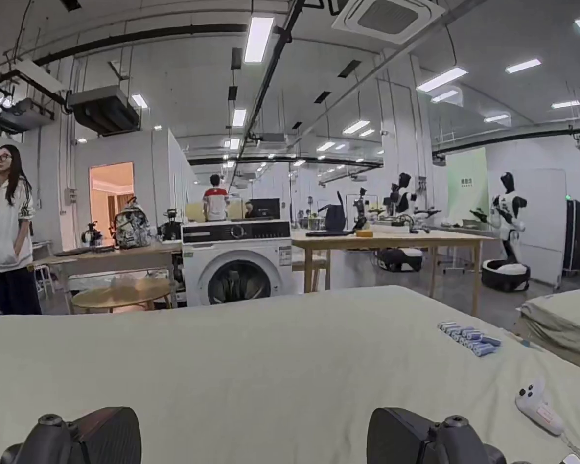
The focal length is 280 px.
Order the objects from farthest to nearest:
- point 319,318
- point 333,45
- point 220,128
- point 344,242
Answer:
point 220,128, point 333,45, point 344,242, point 319,318

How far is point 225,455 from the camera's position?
0.280 metres

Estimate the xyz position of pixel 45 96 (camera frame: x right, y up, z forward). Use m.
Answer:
(-4.864, 3.201, 3.917)

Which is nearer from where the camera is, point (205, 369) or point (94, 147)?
point (205, 369)

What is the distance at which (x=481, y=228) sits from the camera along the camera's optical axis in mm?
3954

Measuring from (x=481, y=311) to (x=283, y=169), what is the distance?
22.994ft

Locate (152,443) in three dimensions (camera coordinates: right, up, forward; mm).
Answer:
(-192, -296, 281)

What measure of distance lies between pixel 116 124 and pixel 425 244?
20.003ft

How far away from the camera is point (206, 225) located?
141.2 cm

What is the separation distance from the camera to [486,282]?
3.253 meters

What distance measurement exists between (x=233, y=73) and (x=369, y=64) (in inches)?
152.52

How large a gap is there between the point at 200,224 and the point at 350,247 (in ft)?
2.847

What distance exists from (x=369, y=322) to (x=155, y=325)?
25.50 inches

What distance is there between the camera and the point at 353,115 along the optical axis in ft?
28.769

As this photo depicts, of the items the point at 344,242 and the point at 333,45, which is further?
the point at 333,45

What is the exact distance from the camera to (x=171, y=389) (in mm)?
425

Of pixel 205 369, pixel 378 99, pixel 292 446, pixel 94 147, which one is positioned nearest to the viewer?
pixel 292 446

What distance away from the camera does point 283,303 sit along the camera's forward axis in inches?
37.73

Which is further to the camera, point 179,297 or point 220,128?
point 220,128

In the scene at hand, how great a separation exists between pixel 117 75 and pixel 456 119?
10451mm

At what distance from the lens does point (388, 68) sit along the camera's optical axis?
636.9 cm

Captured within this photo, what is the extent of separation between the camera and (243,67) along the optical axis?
7169 millimetres

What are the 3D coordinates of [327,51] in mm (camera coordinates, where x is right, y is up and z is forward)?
(1112, 4796, 6486)
